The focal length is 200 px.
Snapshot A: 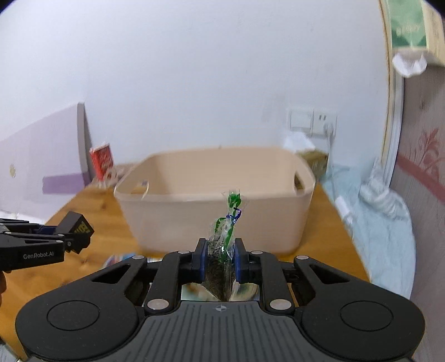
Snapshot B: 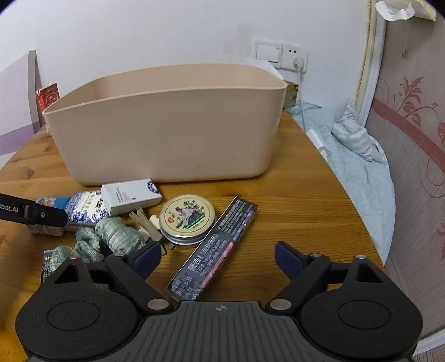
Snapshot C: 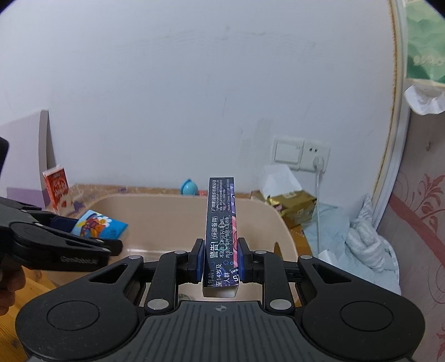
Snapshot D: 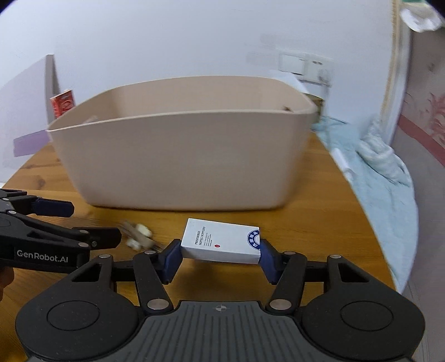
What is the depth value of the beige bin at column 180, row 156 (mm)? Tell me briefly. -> Its depth is about 172 millimetres.
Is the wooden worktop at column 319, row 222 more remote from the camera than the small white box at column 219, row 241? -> Yes.
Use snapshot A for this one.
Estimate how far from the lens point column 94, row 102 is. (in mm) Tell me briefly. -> Point column 94, row 102 sits about 663 millimetres away.
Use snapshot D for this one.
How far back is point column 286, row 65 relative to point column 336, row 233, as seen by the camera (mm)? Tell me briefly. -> Point column 286, row 65 is 275 millimetres farther back.
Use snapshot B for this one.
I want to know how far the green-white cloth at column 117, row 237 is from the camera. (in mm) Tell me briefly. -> 164 millimetres from the camera.
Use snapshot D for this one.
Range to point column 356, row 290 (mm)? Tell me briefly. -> 57 millimetres, roughly.
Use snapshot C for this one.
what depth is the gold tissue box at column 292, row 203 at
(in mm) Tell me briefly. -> The camera is 437 millimetres from the gold tissue box at column 292, row 203.
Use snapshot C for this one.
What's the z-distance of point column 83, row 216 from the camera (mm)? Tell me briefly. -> 218 millimetres or so.
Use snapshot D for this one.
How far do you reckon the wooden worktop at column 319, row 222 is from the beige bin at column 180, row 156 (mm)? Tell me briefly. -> About 165 millimetres, straight-line.
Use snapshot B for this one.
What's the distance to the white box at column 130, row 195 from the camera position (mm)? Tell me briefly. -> Approximately 197 millimetres.
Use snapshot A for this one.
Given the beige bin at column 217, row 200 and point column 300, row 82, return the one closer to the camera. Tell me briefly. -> I'd say the beige bin at column 217, row 200.
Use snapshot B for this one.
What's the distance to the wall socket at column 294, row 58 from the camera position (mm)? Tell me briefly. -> Looks like 500 millimetres.
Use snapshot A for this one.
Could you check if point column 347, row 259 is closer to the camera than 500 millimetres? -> Yes.
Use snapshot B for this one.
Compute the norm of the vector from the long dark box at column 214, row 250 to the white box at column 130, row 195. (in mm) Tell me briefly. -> Straight line: 104 millimetres.
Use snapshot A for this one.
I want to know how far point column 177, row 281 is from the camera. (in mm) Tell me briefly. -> Maybe 72 millimetres.
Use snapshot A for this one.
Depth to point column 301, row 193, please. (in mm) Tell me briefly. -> Its depth is about 240 millimetres.
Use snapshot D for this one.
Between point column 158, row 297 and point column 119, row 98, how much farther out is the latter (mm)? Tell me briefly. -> Looks like 247 millimetres.
